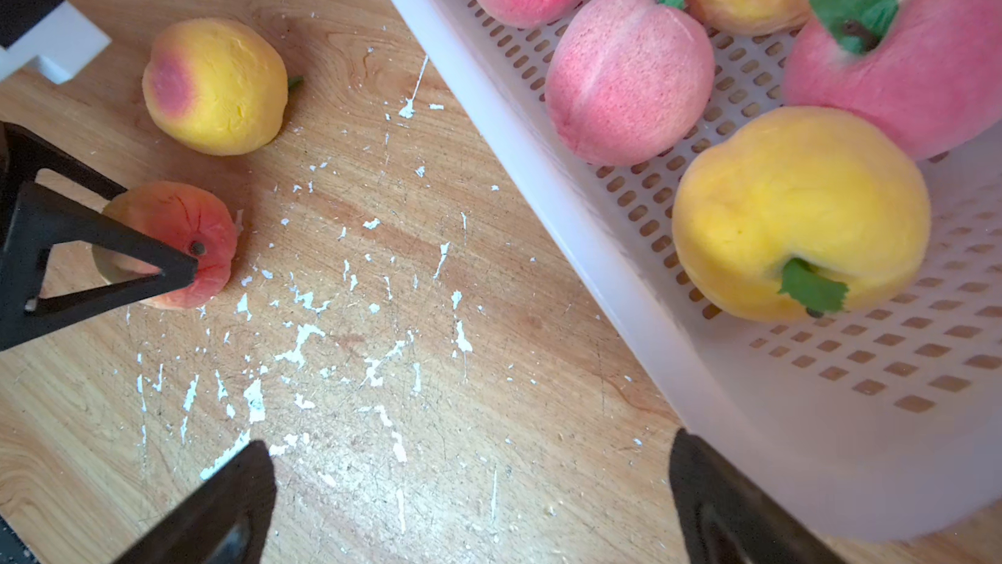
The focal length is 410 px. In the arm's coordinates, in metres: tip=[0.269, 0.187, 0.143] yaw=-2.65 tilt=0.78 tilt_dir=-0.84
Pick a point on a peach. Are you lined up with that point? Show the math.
Peach: at (629, 76)
Where the gripper would land if it went straight down: (532, 405)
Error right in the picture ~ 0.053 m
Error up in the picture ~ 0.128 m
Picture right, in the arm's axes = (cos(yaw), sin(yaw)) = (cos(-2.65), sin(-2.65)) = (-0.882, -0.472)
Picture up, in the arm's axes = (-sin(yaw), cos(yaw)) = (0.472, -0.882)
Move = error right * picture right + error up * picture up = 0.053 * (-0.882, -0.472) + 0.128 * (0.472, -0.882) = (0.014, -0.138) m
New position = tip + move = (0.269, 0.187) + (0.014, -0.138) = (0.283, 0.049) m
Distance to move = sqrt(0.014**2 + (-0.138)**2) = 0.139 m
Lined up (within 0.02 m)? 0.139 >= 0.02, so no
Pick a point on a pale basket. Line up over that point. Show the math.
Pale basket: at (890, 414)
Where the gripper would land if it went straight down: (532, 405)
Error right in the picture ~ 0.106 m
Error up in the picture ~ 0.009 m (measured parallel to the ground, though from here the point appears below the landing spot)
Picture right, in the arm's axes = (cos(yaw), sin(yaw)) = (cos(-2.65), sin(-2.65)) = (-0.882, -0.472)
Picture up, in the arm's axes = (-sin(yaw), cos(yaw)) = (0.472, -0.882)
Move = error right * picture right + error up * picture up = 0.106 * (-0.882, -0.472) + 0.009 * (0.472, -0.882) = (-0.089, -0.058) m
New position = tip + move = (0.269, 0.187) + (-0.089, -0.058) = (0.180, 0.129) m
Distance to move = sqrt((-0.089)**2 + (-0.058)**2) = 0.106 m
Lined up to begin with (within 0.02 m)? 0.106 >= 0.02, so no
